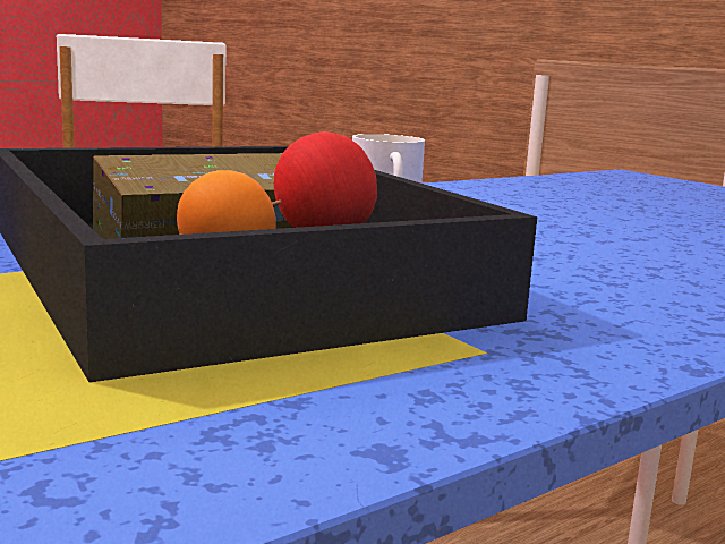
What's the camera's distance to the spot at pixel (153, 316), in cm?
The camera is 45.4 cm from the spot at pixel (153, 316).
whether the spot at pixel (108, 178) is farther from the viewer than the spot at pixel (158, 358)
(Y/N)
Y.
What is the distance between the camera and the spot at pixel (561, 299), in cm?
Close to 65.0 cm.
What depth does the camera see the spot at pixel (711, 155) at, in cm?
153.5 cm from the camera.
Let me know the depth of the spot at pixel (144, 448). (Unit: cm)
Around 37.8 cm.
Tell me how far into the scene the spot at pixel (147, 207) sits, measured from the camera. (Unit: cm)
It's about 60.1 cm away.
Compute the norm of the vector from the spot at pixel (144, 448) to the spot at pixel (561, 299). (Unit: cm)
approx 37.6 cm
